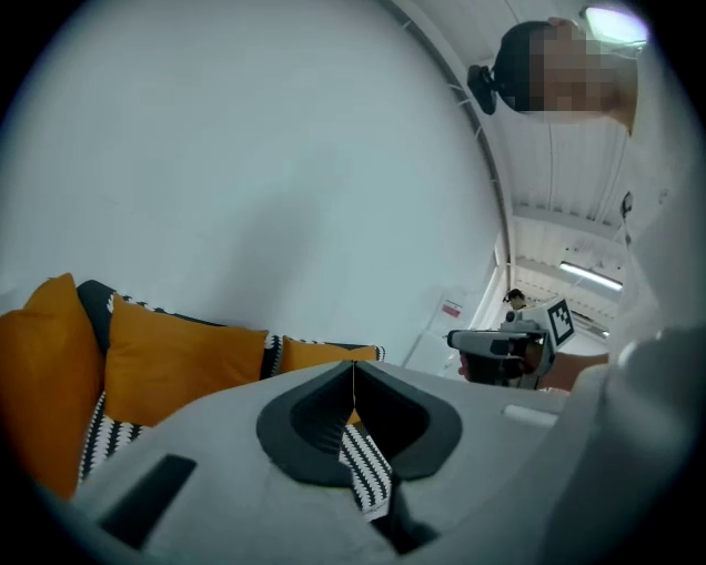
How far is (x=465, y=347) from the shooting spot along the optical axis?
7.31 inches

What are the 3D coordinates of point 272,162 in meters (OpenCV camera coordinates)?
(-0.277, -0.411, 0.470)

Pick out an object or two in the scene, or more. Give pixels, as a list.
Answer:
- cushions (181, 359)

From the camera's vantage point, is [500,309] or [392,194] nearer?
[392,194]

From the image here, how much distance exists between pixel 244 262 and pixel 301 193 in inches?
12.67

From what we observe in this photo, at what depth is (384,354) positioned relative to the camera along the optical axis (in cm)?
107.3

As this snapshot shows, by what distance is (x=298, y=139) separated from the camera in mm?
481

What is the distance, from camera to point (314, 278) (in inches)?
27.49

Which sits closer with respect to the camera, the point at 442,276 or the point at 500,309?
the point at 442,276

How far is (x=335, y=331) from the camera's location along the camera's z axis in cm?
85.1

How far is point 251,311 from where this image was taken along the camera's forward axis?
1.934ft

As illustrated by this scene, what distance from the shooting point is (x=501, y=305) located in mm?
3921

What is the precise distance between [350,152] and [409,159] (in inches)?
14.91

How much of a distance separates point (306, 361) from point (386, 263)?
62.0cm

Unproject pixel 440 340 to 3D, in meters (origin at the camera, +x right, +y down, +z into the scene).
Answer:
(0.723, 0.483, 1.265)

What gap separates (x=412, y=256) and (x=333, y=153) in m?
0.716

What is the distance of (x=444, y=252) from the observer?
1.204 m
